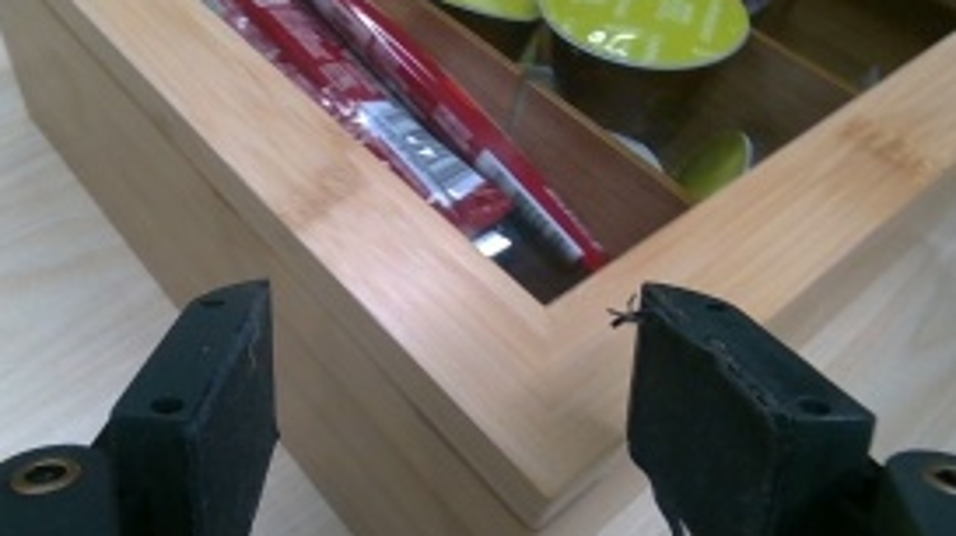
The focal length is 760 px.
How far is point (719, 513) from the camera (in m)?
0.077
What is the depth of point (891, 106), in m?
0.166
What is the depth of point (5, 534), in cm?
6.1
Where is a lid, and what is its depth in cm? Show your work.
Pixel: (642, 12)
Edge pixels: (544, 12), (744, 12)
Span in the image = 744 - 544 = 200 px
Real span ≈ 5.2 cm
Distance = focal length × real span / span in the image = 760 × 5.2 / 200 = 19.8 cm
